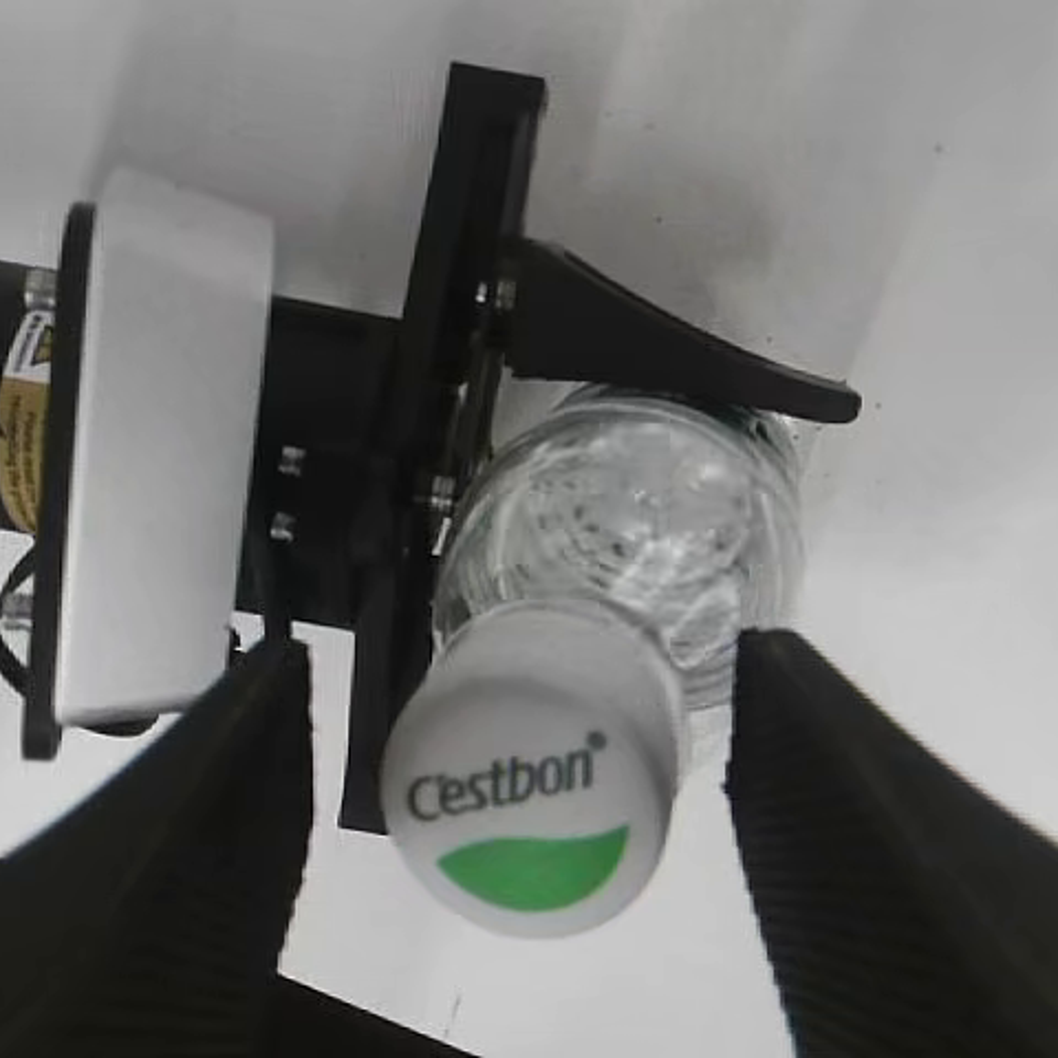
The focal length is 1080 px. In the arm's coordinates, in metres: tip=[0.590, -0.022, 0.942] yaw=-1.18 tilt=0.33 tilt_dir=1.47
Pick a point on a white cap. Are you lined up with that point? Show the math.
White cap: pixel (532, 772)
Going straight down, the gripper lands at: (523, 715)
Error right in the picture ~ 0.004 m
Error up in the picture ~ -0.001 m
Picture right, in the arm's axes = (cos(yaw), sin(yaw)) = (cos(-1.18), sin(-1.18)) = (0.381, -0.925)
Picture up, in the arm's axes = (-sin(yaw), cos(yaw)) = (0.925, 0.381)
Move = error right * picture right + error up * picture up = 0.004 * (0.381, -0.925) + (-0.001) * (0.925, 0.381) = (0.001, -0.004) m
Target = tip + move = (0.590, -0.022) + (0.001, -0.004) = (0.591, -0.026) m
Length of the move = sqrt(0.001**2 + (-0.004)**2) = 0.004 m
Lined up (within 0.02 m)? 0.004 < 0.02, so yes
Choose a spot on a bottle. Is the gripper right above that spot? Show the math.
Bottle: pixel (629, 519)
Going straight down, the gripper lands at: (523, 715)
Error right in the picture ~ 0.003 m
Error up in the picture ~ 0.007 m
Picture right, in the arm's axes = (cos(yaw), sin(yaw)) = (cos(-1.18), sin(-1.18)) = (0.381, -0.925)
Picture up, in the arm's axes = (-sin(yaw), cos(yaw)) = (0.925, 0.381)
Move = error right * picture right + error up * picture up = 0.003 * (0.381, -0.925) + 0.007 * (0.925, 0.381) = (0.008, 0.000) m
Target = tip + move = (0.590, -0.022) + (0.008, 0.000) = (0.598, -0.022) m
Length of the move = sqrt(0.008**2 + 0.000**2) = 0.008 m
Lined up (within 0.02 m)? 0.008 < 0.02, so yes
